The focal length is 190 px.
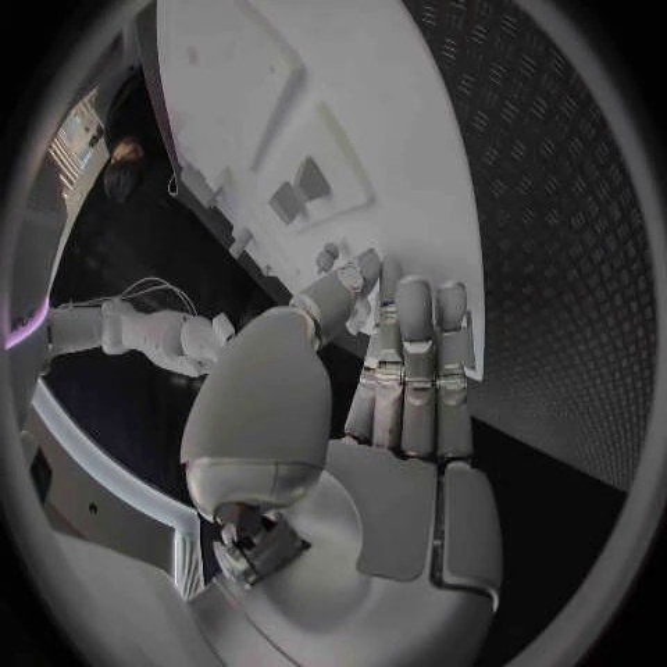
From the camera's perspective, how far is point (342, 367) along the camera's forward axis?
1.116m

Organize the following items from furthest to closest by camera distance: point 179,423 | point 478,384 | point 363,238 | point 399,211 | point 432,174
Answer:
1. point 179,423
2. point 478,384
3. point 363,238
4. point 399,211
5. point 432,174

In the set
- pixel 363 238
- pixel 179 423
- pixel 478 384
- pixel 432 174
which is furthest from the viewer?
pixel 179 423

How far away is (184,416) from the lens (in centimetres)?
124.1

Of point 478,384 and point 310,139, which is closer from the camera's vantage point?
point 310,139

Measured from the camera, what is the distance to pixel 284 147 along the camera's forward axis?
95mm

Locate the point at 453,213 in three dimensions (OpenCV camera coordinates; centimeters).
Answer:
(5.7, -4.7, 7.5)

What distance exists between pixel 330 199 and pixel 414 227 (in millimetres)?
55

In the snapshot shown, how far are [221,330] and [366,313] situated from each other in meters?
0.291

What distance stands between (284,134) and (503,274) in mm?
151

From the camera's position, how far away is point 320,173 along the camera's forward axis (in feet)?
0.313

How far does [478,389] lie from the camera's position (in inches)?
7.36

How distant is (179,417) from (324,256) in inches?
72.03

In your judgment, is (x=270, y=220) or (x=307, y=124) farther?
(x=270, y=220)

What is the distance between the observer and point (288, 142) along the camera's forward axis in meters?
0.090

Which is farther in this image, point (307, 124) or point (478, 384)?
point (478, 384)

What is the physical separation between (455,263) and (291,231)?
15.7 cm

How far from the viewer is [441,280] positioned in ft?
0.369

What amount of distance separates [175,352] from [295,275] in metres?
0.303

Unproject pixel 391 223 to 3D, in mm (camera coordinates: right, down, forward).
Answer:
(33, -55, 106)

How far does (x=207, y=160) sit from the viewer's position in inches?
6.01

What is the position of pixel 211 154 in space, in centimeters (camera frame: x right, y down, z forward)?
(-13.5, -15.5, 14.2)

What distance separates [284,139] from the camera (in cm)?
9.7
